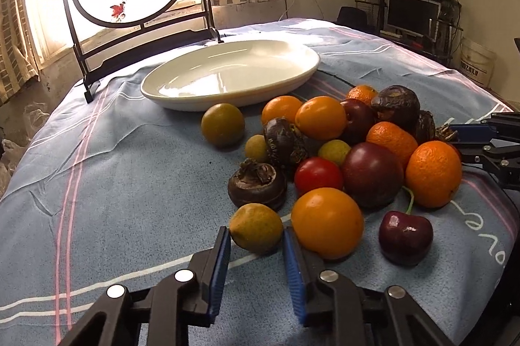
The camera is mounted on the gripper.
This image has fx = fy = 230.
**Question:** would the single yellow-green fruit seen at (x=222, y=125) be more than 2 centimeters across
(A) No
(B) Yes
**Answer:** (B)

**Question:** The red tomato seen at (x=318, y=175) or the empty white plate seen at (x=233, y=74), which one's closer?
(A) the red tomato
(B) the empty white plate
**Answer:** (A)

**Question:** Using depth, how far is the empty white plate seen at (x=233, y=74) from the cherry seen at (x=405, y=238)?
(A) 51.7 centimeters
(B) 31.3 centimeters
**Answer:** (B)

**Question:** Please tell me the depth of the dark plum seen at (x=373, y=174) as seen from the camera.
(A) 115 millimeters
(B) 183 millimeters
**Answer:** (A)

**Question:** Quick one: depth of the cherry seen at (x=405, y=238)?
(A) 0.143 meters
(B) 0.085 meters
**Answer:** (B)

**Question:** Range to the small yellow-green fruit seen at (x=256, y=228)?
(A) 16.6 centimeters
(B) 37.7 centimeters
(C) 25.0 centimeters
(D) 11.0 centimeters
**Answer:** (D)

